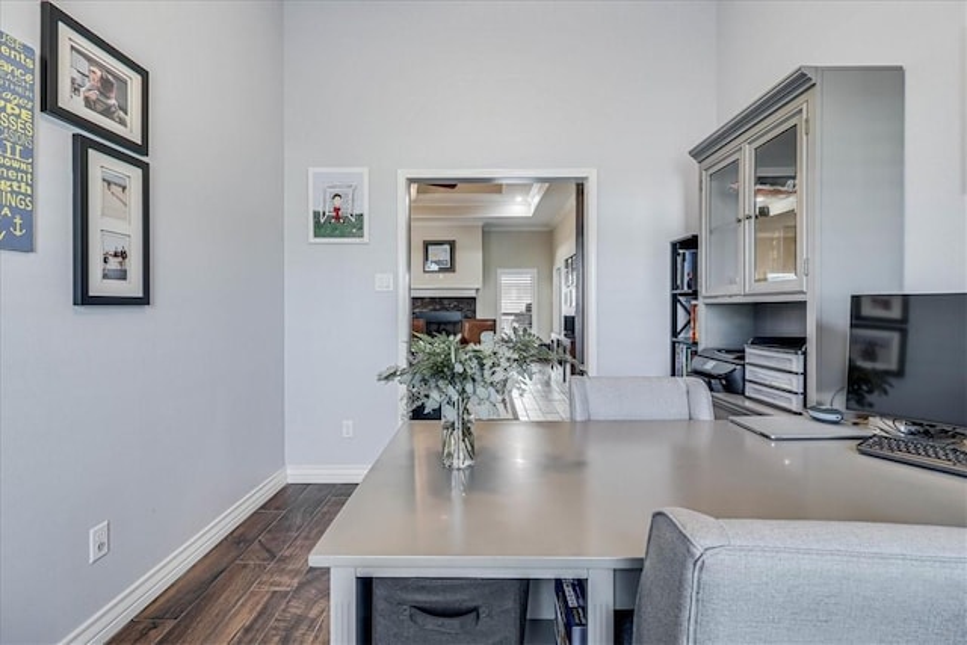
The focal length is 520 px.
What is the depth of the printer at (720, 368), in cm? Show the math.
Opposite edges: (690, 371), (744, 371)
Real size: about 26.0 cm
Apparent size = 744 - 690 = 54 px
Depth = focal length * real size / apparent size = 520 * 26.0 / 54 = 250.4 cm
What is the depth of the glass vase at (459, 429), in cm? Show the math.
Opposite edges: (458, 397), (458, 470)
Real size: about 17.0 cm
Apparent size = 470 - 397 = 73 px
Depth = focal length * real size / apparent size = 520 * 17.0 / 73 = 121.1 cm
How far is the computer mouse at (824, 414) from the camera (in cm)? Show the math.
Opposite edges: (805, 412), (844, 416)
Real size: about 12.5 cm
Apparent size = sqrt((844 - 805)^2 + (416 - 412)^2) = 39 px
Depth = focal length * real size / apparent size = 520 * 12.5 / 39 = 166.7 cm
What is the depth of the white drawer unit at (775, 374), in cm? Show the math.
Opposite edges: (790, 336), (790, 412)
Real size: about 30.7 cm
Apparent size = 412 - 336 = 76 px
Depth = focal length * real size / apparent size = 520 * 30.7 / 76 = 210.1 cm
